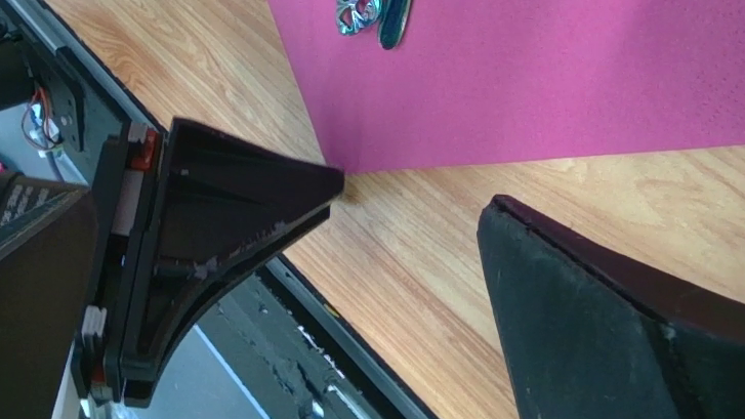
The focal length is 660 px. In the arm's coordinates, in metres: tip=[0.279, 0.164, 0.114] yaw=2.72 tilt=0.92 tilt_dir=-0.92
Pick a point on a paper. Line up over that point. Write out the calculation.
Paper: pixel (620, 32)
Where the gripper would land: (534, 81)
Offset right in the image ≈ 0.022 m
Offset up in the image ≈ 0.023 m
Image right, in the arm's axes = (cos(yaw), sin(yaw)) = (cos(2.72), sin(2.72)) = (-0.912, 0.409)
Image up, in the arm's axes = (-sin(yaw), cos(yaw)) = (-0.409, -0.912)
Move = offset right × image right + offset up × image up = 0.022 × (-0.912, 0.409) + 0.023 × (-0.409, -0.912) = (-0.029, -0.012) m
New position = tip + move = (0.279, 0.164) + (-0.029, -0.012) = (0.250, 0.152) m
Length of the move = √((-0.029)² + (-0.012)²) = 0.031 m
Lined up already (within 0.02 m)? 0.031 ≥ 0.02, so no
